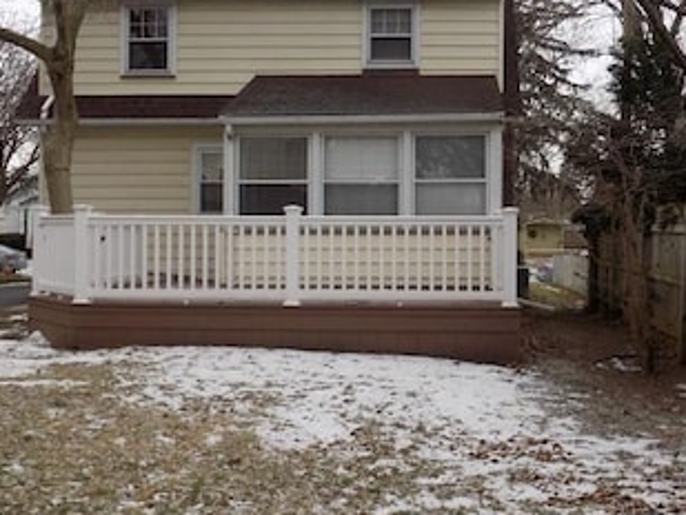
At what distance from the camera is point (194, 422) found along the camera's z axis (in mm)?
5845

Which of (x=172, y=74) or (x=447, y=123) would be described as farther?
(x=172, y=74)

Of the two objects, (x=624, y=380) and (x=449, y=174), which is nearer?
(x=624, y=380)

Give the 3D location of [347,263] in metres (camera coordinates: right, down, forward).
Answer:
(0.06, 0.06, 8.97)

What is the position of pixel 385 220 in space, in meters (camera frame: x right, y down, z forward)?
(0.46, -0.39, 8.64)

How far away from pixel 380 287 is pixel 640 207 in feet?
13.2

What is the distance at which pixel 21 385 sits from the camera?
6939 millimetres

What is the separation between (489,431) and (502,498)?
1.34 m

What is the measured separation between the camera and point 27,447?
206 inches

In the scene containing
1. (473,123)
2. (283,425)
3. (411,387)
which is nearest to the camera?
(283,425)

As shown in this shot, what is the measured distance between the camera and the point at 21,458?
502cm

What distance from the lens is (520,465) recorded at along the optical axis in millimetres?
5096

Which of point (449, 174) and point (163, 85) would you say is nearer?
point (449, 174)

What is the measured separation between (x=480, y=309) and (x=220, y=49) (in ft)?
21.7

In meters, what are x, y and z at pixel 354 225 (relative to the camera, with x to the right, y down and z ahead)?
(0.13, -0.35, 8.80)

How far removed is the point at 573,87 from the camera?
25.3m

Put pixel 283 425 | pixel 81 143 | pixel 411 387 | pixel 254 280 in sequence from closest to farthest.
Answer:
pixel 283 425
pixel 411 387
pixel 254 280
pixel 81 143

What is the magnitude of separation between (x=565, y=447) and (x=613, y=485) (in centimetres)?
78

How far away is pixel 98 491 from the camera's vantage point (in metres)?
4.55

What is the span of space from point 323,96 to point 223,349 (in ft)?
14.3

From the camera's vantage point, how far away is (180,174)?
499 inches

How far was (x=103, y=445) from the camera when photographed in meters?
5.31

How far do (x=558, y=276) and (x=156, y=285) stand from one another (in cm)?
1907
